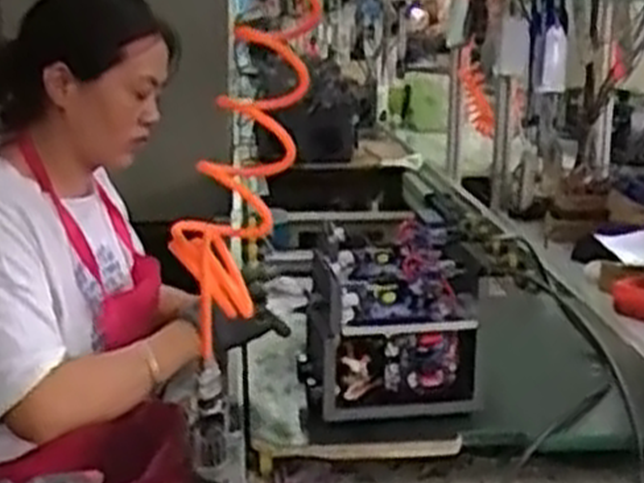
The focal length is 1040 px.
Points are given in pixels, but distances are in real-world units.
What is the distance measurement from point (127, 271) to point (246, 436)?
1.160 ft

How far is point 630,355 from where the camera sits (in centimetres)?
166.4

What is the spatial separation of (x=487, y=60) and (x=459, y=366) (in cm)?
165.5

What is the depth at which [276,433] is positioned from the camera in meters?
1.31

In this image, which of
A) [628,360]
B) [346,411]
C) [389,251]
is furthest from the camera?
[628,360]

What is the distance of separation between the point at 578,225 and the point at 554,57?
1.380ft

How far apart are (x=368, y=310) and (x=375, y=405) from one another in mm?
118

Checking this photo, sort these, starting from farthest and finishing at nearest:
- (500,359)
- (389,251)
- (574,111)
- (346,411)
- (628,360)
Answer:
(574,111) → (500,359) → (628,360) → (389,251) → (346,411)

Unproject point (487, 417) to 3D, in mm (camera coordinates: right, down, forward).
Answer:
(204, 218, 1275)

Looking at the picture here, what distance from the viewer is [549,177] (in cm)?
219.0

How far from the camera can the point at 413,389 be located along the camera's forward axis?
1321 mm

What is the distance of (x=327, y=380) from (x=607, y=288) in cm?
74.0

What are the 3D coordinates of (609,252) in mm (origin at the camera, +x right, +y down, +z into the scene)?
(542, 21, 1941)

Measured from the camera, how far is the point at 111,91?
135.9 cm

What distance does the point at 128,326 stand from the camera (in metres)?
1.49

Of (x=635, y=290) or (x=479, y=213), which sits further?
(x=479, y=213)

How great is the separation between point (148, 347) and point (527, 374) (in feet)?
2.85

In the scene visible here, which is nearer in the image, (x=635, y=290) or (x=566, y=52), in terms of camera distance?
(x=635, y=290)

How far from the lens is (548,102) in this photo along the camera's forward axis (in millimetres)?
2037

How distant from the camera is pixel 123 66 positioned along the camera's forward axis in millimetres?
1358

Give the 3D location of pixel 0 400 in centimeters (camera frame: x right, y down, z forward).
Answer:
(-37.1, 18.4, 122.0)

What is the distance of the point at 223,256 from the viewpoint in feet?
3.30

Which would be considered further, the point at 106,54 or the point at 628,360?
the point at 628,360
